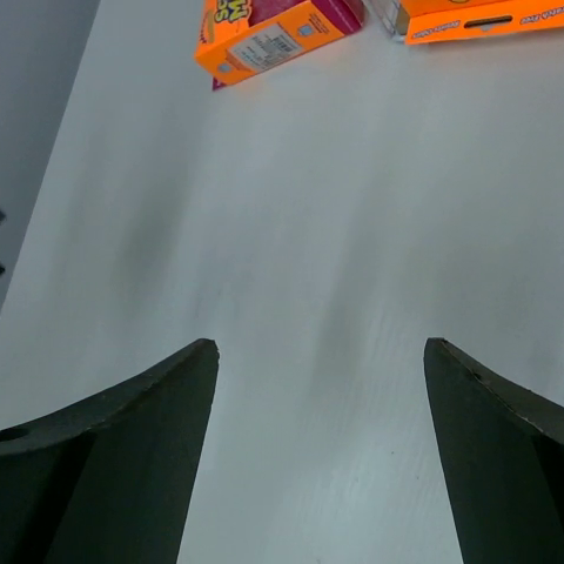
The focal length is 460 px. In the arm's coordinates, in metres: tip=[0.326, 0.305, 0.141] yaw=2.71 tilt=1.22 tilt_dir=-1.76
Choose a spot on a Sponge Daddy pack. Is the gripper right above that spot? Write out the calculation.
Sponge Daddy pack: pixel (248, 35)
Where the gripper would land: (443, 376)
Offset right in the image ~ -0.114 m
Offset up in the image ~ 0.245 m
Image right, in the arm's axes = (cos(yaw), sin(yaw)) = (cos(2.71), sin(2.71)) = (-0.908, 0.418)
Image up, in the arm's axes = (-sin(yaw), cos(yaw)) = (-0.418, -0.908)
Move = offset right * image right + offset up * image up = -0.114 * (-0.908, 0.418) + 0.245 * (-0.418, -0.908) = (0.001, -0.270) m
Goal = tip + move = (0.326, 0.305) + (0.001, -0.270) = (0.327, 0.035) m
Length of the move = sqrt(0.001**2 + (-0.270)**2) = 0.270 m
Lined up (within 0.02 m)? 0.270 >= 0.02, so no
